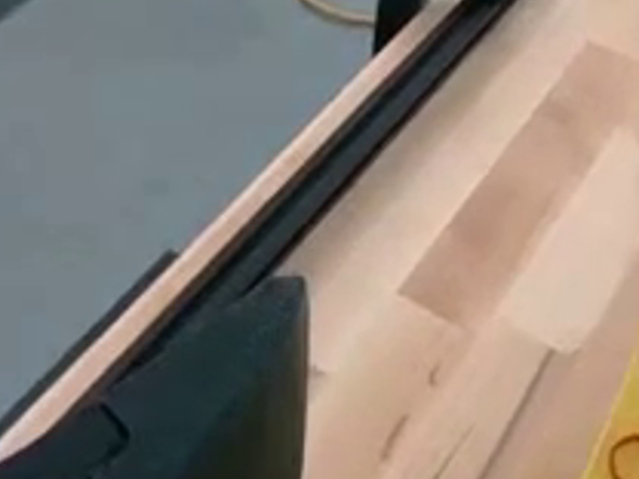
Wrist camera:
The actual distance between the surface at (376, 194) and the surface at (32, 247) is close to 113.8 centimeters.
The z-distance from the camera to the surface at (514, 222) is 49.9 centimeters.
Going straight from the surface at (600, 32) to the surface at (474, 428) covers 28.2 centimeters.
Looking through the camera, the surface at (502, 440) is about 42.6 centimeters away.
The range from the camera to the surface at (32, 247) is 154.9 centimeters.
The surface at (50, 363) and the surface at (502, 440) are 109.5 centimeters apart.
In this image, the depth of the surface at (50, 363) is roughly 142.3 centimeters.
